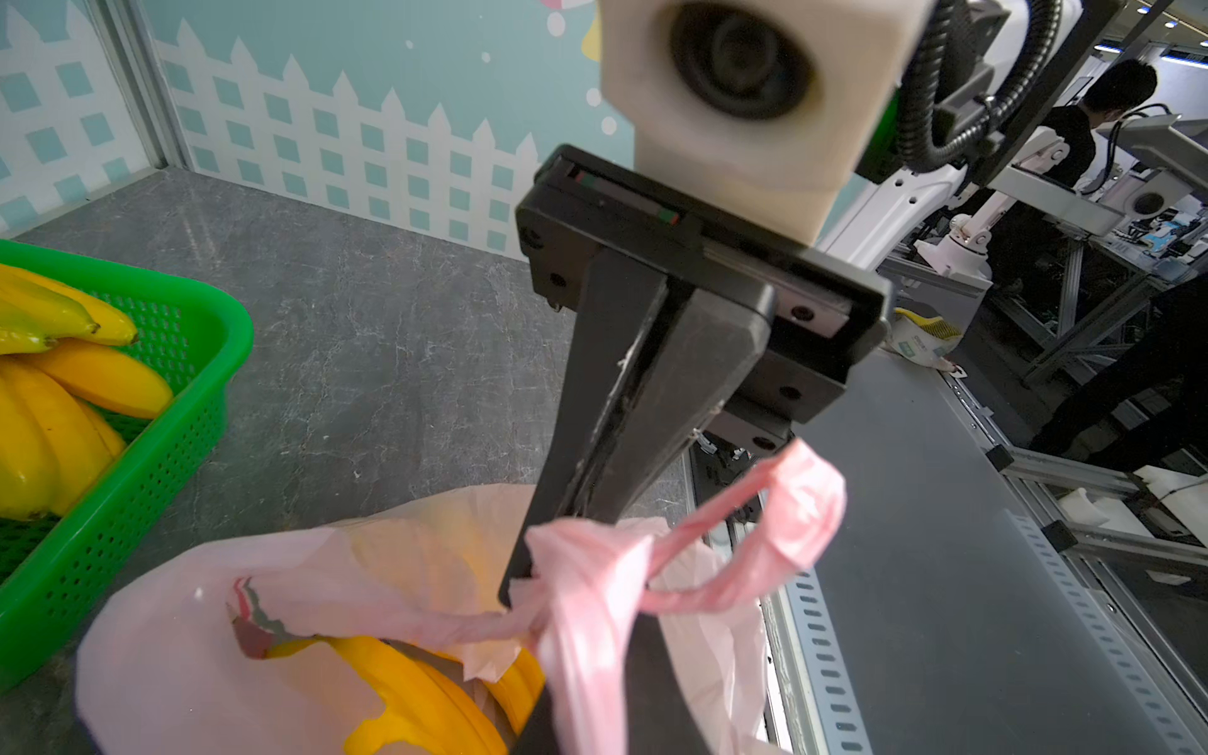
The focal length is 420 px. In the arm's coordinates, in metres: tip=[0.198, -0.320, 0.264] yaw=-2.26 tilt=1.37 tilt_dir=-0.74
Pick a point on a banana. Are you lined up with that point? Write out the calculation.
Banana: at (115, 334)
Spot straight below the gripper: below the image
Offset right in the image ≈ -0.314 m
Offset up in the image ≈ 0.195 m
Image right, in the arm's axes = (cos(yaw), sin(yaw)) = (cos(-2.26), sin(-2.26)) = (-0.636, -0.772)
Image up, in the arm's axes = (-sin(yaw), cos(yaw)) = (0.772, -0.636)
Move = offset right × image right + offset up × image up = -0.314 × (-0.636, -0.772) + 0.195 × (0.772, -0.636) = (0.350, 0.118) m
Goal = tip + move = (0.198, -0.320) + (0.350, 0.118) = (0.548, -0.202) m
Distance to move = √(0.350² + 0.118²) = 0.369 m
Lined up (within 0.02 m)? 0.369 ≥ 0.02, so no
